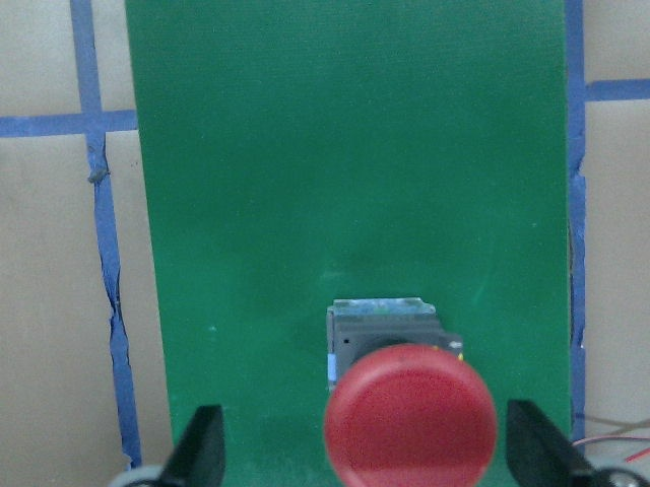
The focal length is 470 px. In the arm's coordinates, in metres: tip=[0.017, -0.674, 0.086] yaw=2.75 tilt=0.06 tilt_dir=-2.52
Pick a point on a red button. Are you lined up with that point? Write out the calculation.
Red button: at (411, 416)
Where the gripper would land: (361, 413)
Offset right in the picture ~ 0.010 m
Offset up in the picture ~ 0.014 m
Picture right, in the arm's axes = (cos(yaw), sin(yaw)) = (cos(2.75), sin(2.75)) = (-0.924, 0.382)
Picture up, in the arm's axes = (-sin(yaw), cos(yaw)) = (-0.382, -0.924)
Move = offset right * picture right + offset up * picture up = 0.010 * (-0.924, 0.382) + 0.014 * (-0.382, -0.924) = (-0.015, -0.009) m
Target = tip + move = (0.017, -0.674) + (-0.015, -0.009) = (0.002, -0.683) m
Distance to move = sqrt((-0.015)**2 + (-0.009)**2) = 0.017 m
Lined up (within 0.02 m)? 0.017 < 0.02, so yes
